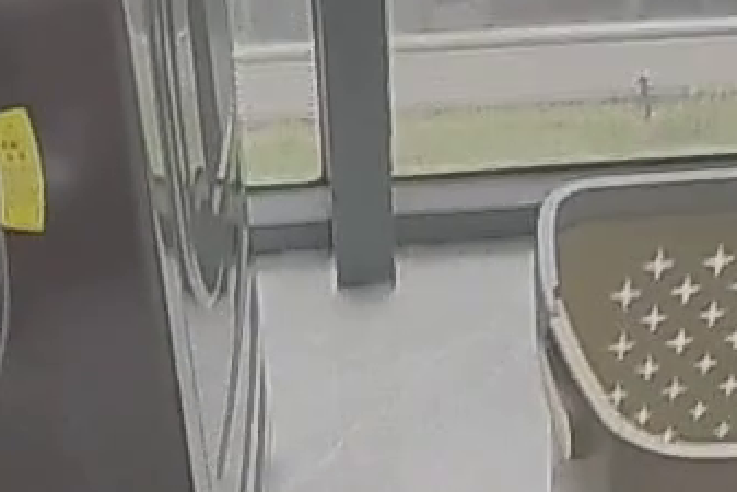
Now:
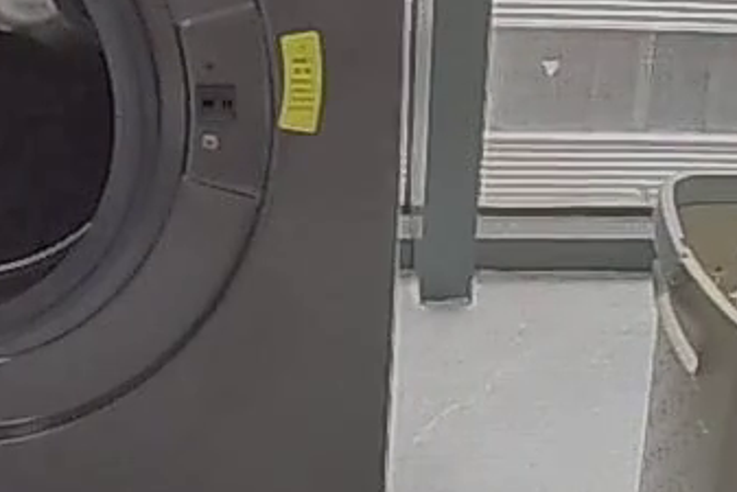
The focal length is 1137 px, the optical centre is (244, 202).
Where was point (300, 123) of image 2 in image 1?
[23, 216]
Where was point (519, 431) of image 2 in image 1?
[435, 450]
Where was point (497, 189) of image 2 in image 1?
[422, 156]
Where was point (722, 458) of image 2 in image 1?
out of view
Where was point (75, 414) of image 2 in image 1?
out of view
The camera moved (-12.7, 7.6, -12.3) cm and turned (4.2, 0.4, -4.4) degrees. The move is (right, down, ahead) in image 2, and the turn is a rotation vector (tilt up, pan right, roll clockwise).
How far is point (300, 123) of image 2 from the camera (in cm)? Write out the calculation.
Same point in image 1: (23, 216)
Lens distortion: small
Corrected for the turn = (23, 216) rotated by (-4.2, -0.4, 4.4) degrees = (10, 282)
Parallax in x = 10 - 300 = -290 px
Pixels from centre = 10 - 244 = -234 px
Depth = (focal length * move right - pixels from centre * move ahead) / parallax = (1137 * (-12.7) - (-234) * (-12.3)) / (-290) = (-14439.9 - 2878.2) / (-290) = -17318.1 / (-290) = 59.7 cm
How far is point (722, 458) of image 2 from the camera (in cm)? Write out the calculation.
Same point in image 1: out of view, so can't triangulate
Depth ~ 64.9 cm
